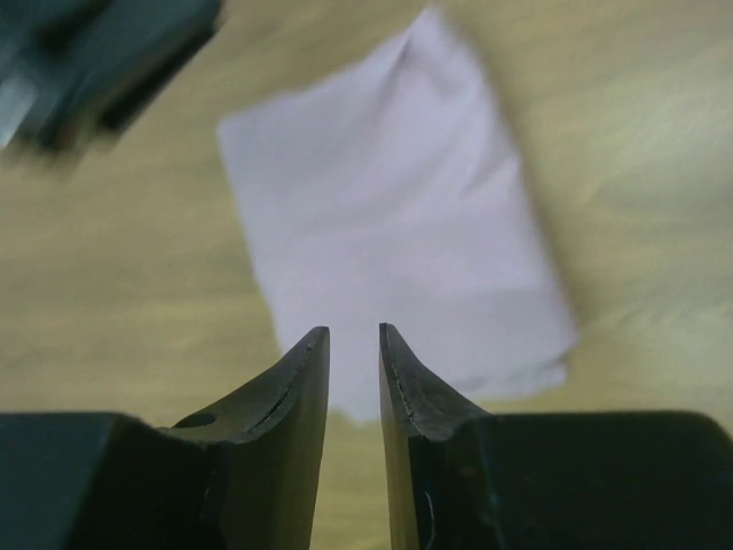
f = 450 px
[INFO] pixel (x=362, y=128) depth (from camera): 28 cm
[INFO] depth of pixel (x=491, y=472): 3 cm
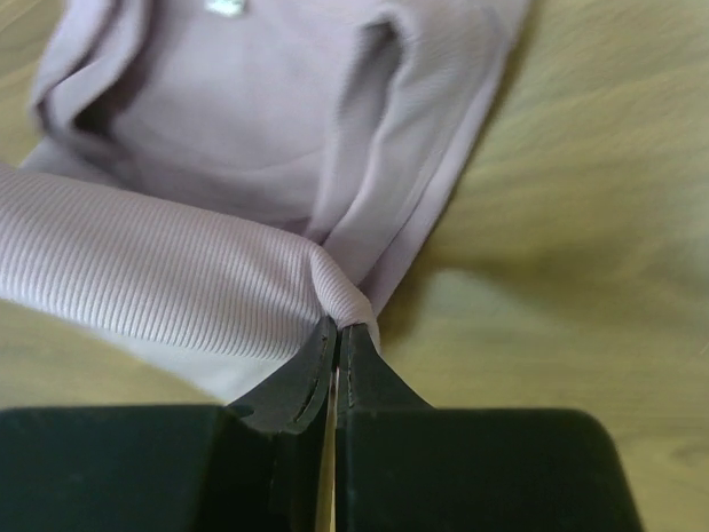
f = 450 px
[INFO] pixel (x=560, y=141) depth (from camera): 13 cm
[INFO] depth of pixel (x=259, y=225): 16 cm
